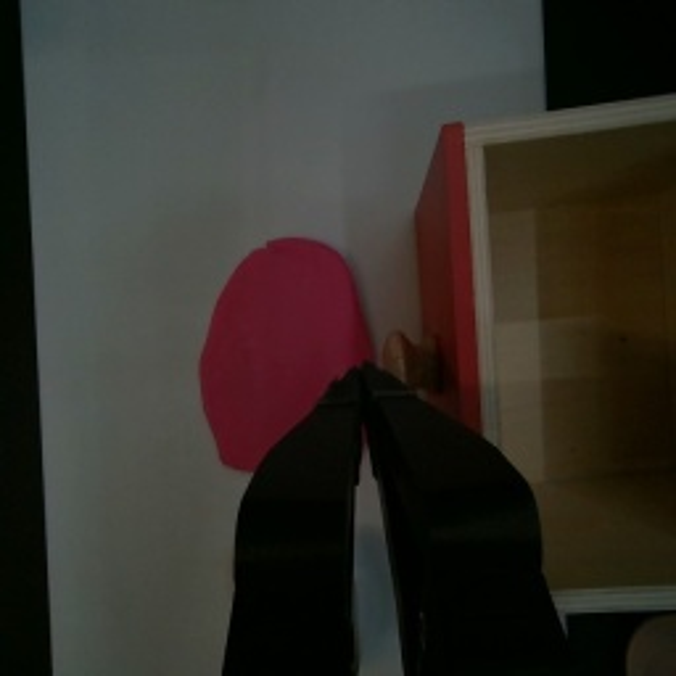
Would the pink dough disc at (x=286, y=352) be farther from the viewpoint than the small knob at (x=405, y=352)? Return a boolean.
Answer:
True
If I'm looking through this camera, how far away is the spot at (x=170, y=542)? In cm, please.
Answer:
Approximately 22.0cm.
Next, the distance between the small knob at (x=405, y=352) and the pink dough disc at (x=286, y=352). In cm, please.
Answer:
It comes to 7.1cm.
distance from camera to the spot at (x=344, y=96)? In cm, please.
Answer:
21.7cm.
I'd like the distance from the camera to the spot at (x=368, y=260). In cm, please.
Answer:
The camera is 21.5cm from the spot at (x=368, y=260).
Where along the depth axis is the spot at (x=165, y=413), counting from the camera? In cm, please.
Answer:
Somewhere near 22.0cm.
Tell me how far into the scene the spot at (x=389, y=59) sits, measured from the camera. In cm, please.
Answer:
Its depth is about 21.6cm.
